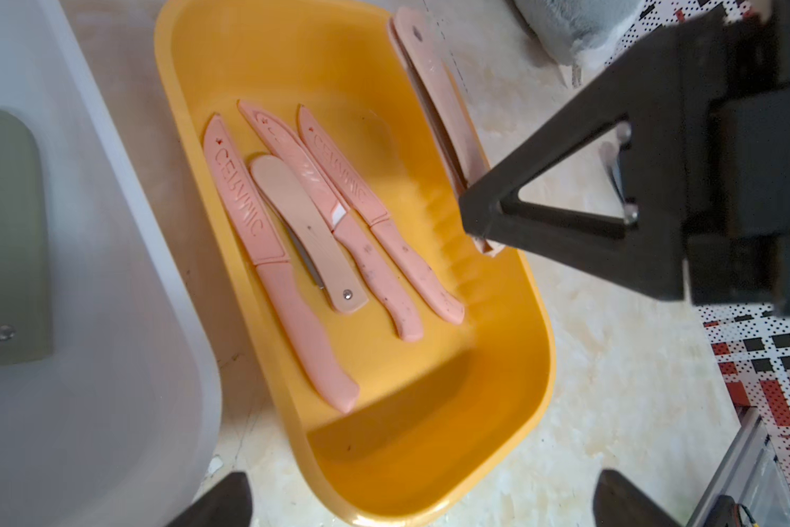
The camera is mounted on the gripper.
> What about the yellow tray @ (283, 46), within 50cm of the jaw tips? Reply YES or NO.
YES
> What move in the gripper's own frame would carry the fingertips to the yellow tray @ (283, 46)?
left 7.7cm, up 11.1cm, forward 17.8cm
